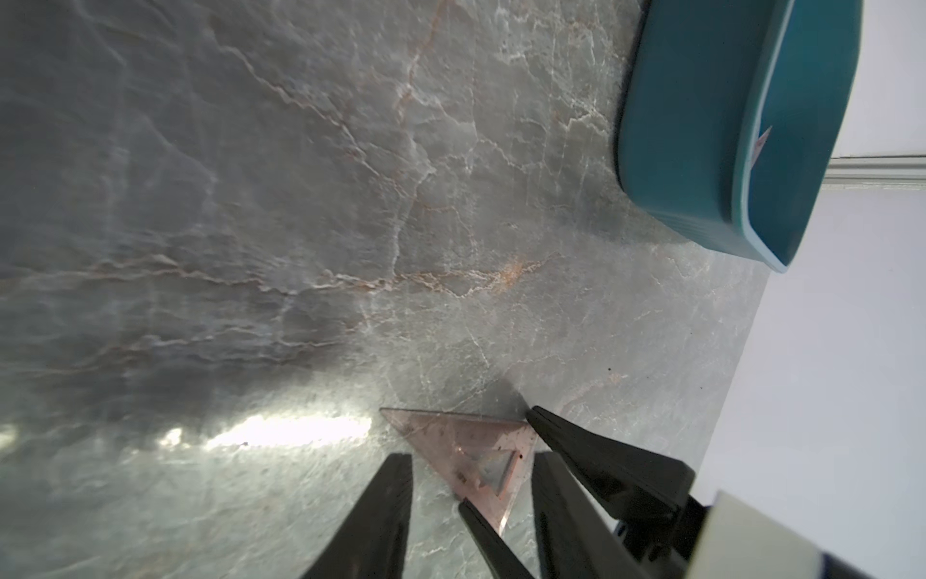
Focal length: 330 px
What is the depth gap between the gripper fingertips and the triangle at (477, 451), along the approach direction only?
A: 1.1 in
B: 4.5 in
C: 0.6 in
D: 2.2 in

D

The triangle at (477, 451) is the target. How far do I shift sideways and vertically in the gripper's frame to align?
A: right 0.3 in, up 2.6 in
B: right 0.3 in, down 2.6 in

B

